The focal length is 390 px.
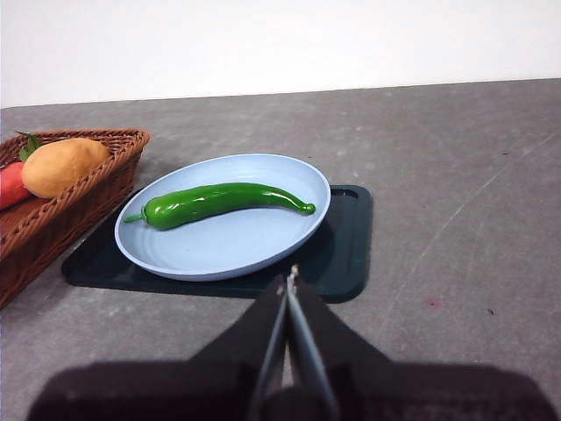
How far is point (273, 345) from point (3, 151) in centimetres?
51.3

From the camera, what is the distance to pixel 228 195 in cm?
38.9

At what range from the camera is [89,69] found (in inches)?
31.76

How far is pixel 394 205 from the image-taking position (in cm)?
39.0

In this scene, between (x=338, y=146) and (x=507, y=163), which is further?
(x=338, y=146)

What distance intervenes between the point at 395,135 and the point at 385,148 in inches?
1.71

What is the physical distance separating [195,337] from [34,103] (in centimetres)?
84.5

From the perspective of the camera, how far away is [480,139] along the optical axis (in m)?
0.489

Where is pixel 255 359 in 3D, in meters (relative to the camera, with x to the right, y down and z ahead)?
(-0.006, 0.030, 0.079)

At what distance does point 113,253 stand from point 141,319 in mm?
95

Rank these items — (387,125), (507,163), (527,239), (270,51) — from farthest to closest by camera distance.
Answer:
1. (270,51)
2. (387,125)
3. (507,163)
4. (527,239)

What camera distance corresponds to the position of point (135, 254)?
0.341 metres

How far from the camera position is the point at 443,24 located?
0.636m

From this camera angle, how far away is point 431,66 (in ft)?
2.211

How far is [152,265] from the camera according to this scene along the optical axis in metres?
0.332

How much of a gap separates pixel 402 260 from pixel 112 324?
0.229 meters

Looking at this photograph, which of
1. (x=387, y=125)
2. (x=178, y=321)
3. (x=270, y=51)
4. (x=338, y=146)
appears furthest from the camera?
(x=270, y=51)

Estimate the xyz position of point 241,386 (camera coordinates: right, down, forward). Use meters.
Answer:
(-0.007, 0.027, 0.060)

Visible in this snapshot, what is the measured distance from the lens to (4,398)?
0.249 m

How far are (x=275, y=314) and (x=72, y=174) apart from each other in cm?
39.7

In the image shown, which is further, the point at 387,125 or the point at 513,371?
the point at 387,125

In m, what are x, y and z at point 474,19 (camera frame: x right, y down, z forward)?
(0.294, -0.298, 0.623)

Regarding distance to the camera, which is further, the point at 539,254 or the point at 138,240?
the point at 138,240
